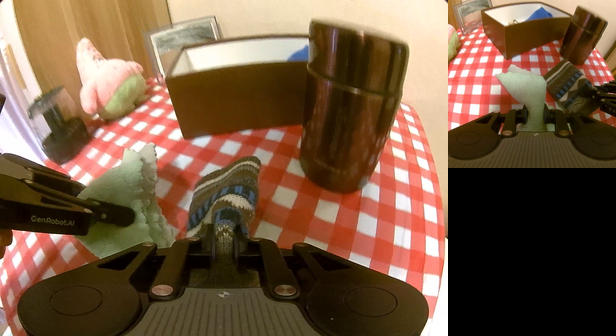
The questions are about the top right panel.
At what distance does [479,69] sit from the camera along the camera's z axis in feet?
0.849

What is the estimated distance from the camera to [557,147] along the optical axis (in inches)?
1.76

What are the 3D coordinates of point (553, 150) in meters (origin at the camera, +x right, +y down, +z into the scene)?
(0.011, 0.036, 0.042)

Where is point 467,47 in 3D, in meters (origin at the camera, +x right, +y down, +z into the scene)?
(-0.260, -0.143, 0.303)

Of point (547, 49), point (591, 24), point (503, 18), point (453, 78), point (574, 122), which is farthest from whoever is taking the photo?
point (503, 18)

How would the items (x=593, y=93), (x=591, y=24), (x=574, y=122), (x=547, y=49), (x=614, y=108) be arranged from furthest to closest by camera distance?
(x=547, y=49) > (x=591, y=24) > (x=593, y=93) > (x=614, y=108) > (x=574, y=122)

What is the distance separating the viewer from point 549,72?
237mm

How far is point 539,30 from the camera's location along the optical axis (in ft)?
0.877

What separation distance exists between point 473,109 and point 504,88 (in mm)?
97

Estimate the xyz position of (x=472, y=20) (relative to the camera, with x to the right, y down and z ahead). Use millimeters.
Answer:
(-305, -316, 336)

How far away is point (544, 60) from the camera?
1.001 feet

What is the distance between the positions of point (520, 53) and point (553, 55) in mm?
118

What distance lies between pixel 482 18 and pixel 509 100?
0.362 meters

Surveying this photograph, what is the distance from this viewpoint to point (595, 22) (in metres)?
0.172

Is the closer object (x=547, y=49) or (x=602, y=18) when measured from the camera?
(x=602, y=18)

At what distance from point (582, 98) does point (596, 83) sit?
16.4cm

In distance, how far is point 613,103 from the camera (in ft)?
0.339

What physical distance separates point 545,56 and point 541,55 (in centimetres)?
1.4

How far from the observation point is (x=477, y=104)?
0.207m

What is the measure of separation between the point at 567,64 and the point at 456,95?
1.016ft

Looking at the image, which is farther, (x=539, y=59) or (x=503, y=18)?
(x=503, y=18)

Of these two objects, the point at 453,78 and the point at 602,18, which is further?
the point at 453,78

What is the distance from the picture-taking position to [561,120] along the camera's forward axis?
0.247 ft
